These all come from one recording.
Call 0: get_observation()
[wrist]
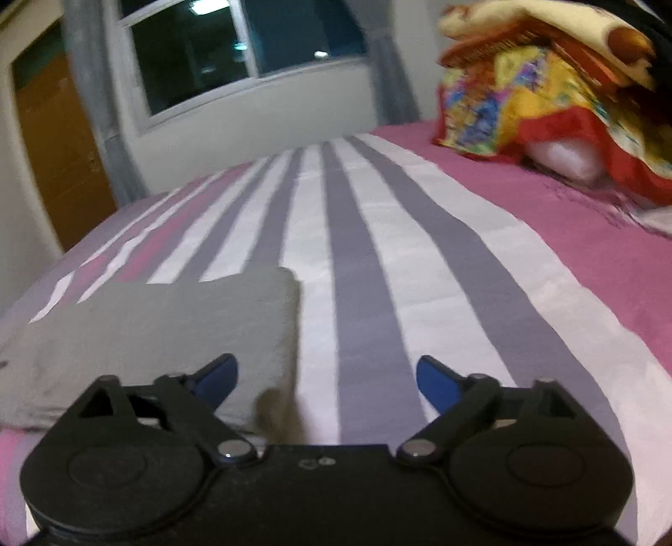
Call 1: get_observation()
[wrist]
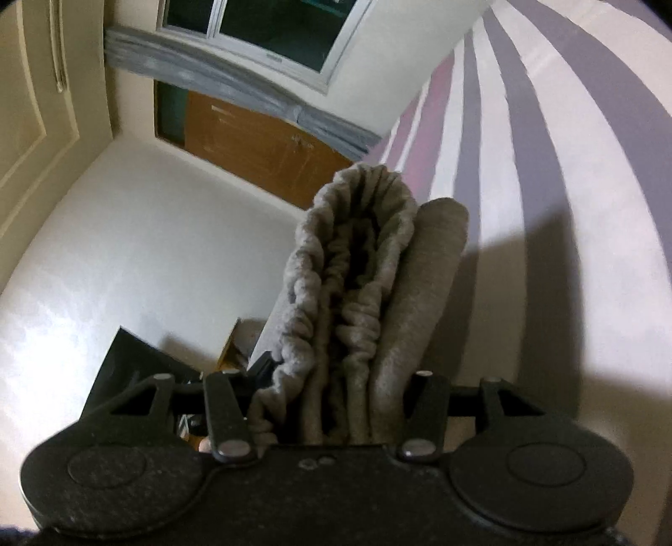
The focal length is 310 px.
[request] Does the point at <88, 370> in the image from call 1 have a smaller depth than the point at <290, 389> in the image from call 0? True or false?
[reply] false
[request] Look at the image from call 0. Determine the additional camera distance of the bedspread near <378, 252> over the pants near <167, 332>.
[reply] ~0.038 meters
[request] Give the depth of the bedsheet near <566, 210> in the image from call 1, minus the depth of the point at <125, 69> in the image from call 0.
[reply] -1.211 meters
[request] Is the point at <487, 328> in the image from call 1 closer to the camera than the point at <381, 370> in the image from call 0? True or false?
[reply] false
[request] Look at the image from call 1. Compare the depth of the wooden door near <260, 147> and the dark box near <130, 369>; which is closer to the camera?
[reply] the dark box
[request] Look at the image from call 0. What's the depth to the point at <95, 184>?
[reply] ~1.715 meters
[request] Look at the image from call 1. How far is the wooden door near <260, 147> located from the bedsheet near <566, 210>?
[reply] ~2.420 meters
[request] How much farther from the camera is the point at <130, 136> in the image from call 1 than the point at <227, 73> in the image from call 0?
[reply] 0.742 meters
